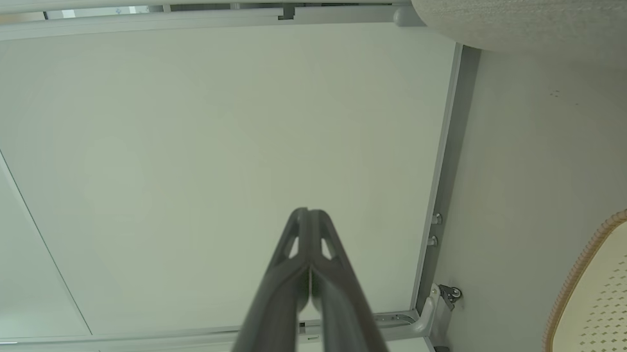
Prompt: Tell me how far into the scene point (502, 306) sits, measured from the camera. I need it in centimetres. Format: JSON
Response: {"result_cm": 75.6}

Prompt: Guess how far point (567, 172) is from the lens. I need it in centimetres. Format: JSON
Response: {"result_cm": 57.3}

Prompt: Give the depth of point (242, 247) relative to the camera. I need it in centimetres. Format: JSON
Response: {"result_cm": 95.4}

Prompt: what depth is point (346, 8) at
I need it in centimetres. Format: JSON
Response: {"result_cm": 72.6}

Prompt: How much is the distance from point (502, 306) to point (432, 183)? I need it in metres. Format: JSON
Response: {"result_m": 0.359}

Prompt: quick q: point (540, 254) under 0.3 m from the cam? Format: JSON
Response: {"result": false}

